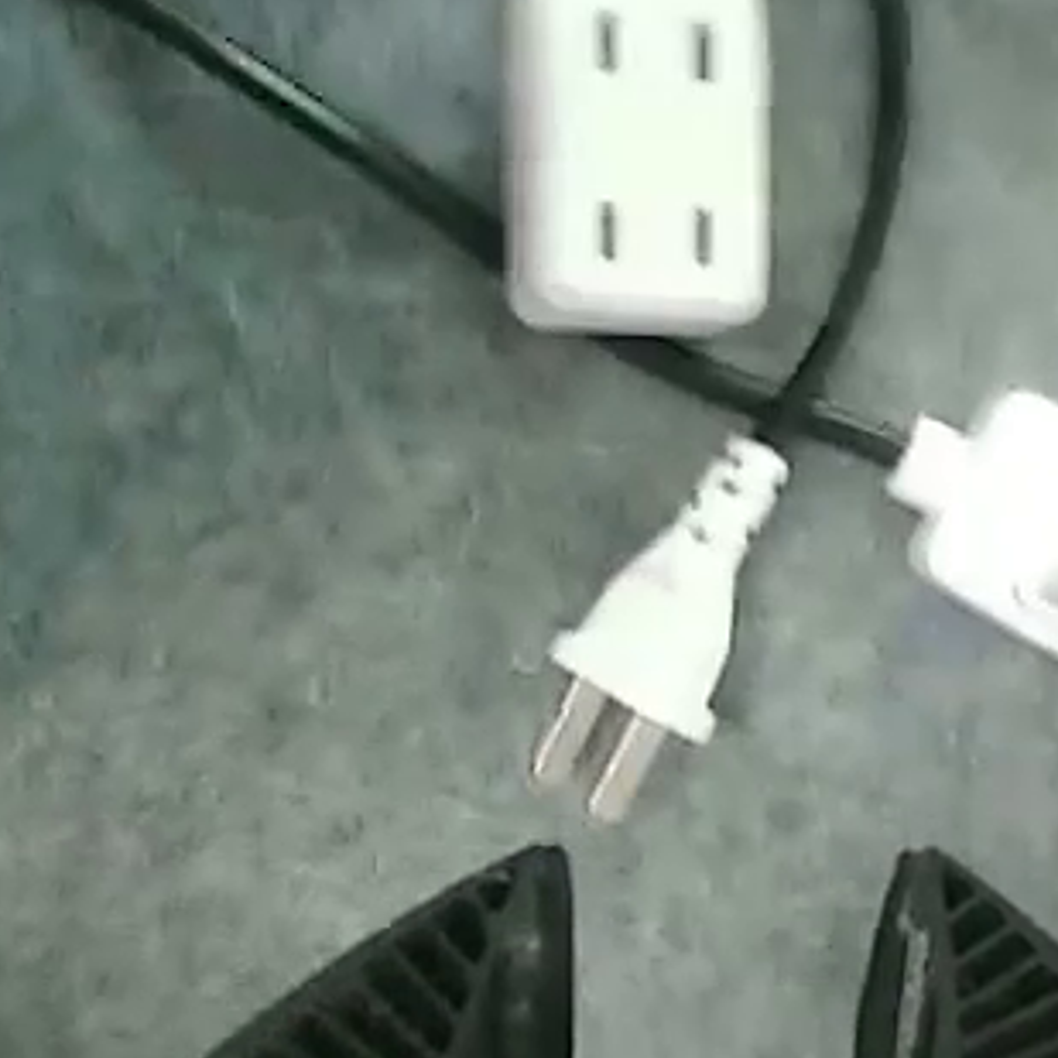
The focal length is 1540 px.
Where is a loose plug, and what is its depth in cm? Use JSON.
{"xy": [648, 635], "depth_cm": 20.0}
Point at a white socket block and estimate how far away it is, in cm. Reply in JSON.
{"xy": [635, 124], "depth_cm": 18.4}
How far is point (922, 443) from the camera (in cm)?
20.9
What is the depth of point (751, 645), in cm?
21.9
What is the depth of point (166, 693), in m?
0.210
